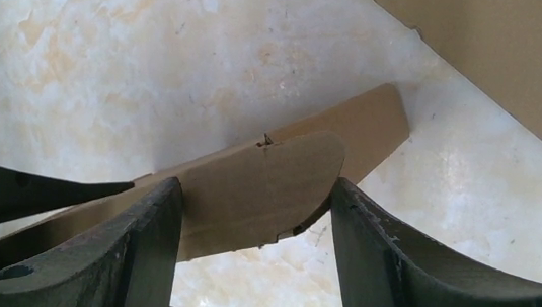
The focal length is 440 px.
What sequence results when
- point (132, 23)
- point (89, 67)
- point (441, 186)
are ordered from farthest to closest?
point (89, 67) → point (132, 23) → point (441, 186)

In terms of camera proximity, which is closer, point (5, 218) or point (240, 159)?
point (240, 159)

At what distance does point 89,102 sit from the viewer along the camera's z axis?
0.38 metres

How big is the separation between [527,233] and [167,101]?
9.78 inches

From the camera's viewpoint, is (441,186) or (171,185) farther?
(441,186)

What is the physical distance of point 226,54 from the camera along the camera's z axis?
295mm

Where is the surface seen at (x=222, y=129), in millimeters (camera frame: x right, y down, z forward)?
(-34, -18, 310)

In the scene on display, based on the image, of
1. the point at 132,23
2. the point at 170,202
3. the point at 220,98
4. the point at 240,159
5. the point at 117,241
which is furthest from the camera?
the point at 132,23

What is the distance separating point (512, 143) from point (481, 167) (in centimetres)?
1.9

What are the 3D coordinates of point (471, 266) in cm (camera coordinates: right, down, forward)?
(3.6, 2.0, 8.1)

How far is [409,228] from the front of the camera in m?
0.10

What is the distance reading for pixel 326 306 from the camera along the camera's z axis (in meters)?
0.30

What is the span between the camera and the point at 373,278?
95 millimetres

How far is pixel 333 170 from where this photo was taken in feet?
0.45

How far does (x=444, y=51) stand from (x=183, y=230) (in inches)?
6.18

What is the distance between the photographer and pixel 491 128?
0.724 ft

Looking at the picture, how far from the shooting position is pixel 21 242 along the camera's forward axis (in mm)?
216

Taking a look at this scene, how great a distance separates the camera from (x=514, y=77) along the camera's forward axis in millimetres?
207

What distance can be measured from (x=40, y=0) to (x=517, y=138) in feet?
1.30

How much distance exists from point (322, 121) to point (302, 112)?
0.329ft

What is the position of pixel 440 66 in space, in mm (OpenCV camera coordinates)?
(88, -46, 226)

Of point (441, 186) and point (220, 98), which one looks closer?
point (441, 186)

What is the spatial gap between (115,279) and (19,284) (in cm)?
2.1
